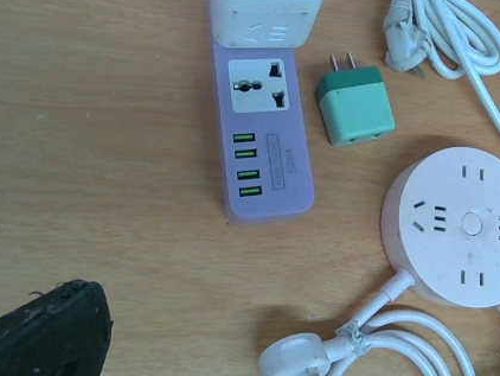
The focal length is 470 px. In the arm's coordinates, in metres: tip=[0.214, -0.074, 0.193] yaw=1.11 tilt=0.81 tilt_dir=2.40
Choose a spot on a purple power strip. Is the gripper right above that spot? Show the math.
Purple power strip: pixel (264, 141)
Going straight down, the gripper lands at: (232, 300)
Offset right in the image ≈ 0.009 m
Offset up in the image ≈ 0.087 m
Image right, in the arm's axes = (cos(yaw), sin(yaw)) = (cos(1.11), sin(1.11)) = (0.445, 0.896)
Image up, in the arm's axes = (-sin(yaw), cos(yaw)) = (-0.896, 0.445)
Move = offset right × image right + offset up × image up = 0.009 × (0.445, 0.896) + 0.087 × (-0.896, 0.445) = (-0.074, 0.047) m
Target = tip + move = (0.214, -0.074) + (-0.074, 0.047) = (0.140, -0.027) m
Length of the move = √((-0.074)² + 0.047²) = 0.088 m
Lined up (within 0.02 m)? 0.088 ≥ 0.02, so no
